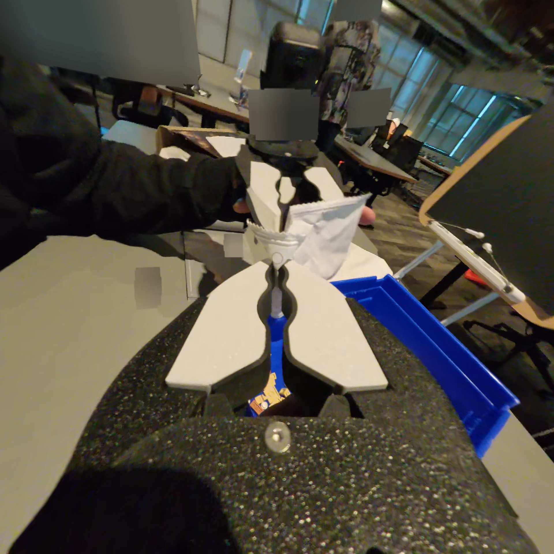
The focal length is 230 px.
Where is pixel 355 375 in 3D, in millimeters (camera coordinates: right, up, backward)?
(23, -28, -67)

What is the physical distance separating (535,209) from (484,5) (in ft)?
21.177

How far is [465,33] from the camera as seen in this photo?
4.494 metres

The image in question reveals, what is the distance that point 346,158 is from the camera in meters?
2.668

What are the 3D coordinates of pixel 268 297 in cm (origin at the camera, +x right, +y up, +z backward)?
(-0.4, -0.9, -10.1)

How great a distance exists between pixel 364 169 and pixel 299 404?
2.818m

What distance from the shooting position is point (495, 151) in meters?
0.429

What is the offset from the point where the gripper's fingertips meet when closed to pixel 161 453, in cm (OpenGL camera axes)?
(-2.3, -4.5, 9.7)

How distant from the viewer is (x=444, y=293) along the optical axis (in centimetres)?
233.8

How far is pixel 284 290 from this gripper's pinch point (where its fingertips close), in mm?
47

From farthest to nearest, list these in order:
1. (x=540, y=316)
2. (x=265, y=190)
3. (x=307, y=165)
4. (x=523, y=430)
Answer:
(x=523, y=430) → (x=540, y=316) → (x=307, y=165) → (x=265, y=190)

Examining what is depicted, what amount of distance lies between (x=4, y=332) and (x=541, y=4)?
23.106ft

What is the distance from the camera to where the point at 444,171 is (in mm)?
3912

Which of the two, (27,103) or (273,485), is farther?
(27,103)

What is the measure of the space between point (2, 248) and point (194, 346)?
1.341ft

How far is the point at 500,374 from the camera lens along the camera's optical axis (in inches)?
66.56

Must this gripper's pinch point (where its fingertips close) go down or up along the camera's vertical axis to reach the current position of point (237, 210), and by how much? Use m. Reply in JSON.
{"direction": "up", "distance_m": 0.070}

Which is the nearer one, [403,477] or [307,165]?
[403,477]

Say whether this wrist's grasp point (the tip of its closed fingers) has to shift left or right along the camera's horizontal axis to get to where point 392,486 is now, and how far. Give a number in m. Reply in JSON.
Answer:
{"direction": "right", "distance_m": 0.022}

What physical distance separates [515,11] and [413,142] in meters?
3.889

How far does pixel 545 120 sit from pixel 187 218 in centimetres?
59.9

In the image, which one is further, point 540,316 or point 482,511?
point 540,316

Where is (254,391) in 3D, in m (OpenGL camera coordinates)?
(-0.007, -0.037, -0.075)

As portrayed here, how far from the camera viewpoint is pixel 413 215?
163.16 inches

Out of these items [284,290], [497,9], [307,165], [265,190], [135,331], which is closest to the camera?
[284,290]

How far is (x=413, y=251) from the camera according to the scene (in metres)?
2.876

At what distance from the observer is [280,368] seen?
0.308 m
